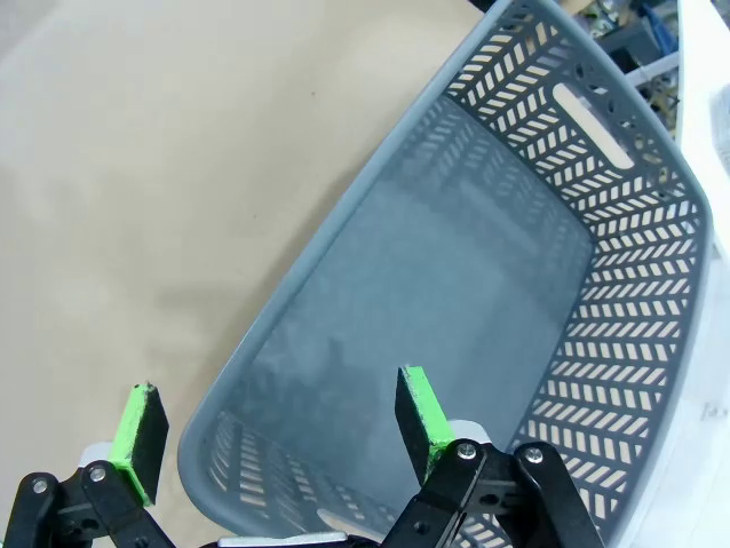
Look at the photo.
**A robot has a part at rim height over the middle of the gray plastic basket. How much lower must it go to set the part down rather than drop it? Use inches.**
4.6 inches

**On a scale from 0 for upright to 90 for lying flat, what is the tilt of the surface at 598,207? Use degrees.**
3 degrees

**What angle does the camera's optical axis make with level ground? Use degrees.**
69 degrees

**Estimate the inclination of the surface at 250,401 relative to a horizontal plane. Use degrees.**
2 degrees

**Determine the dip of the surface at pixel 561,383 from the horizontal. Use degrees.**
87 degrees

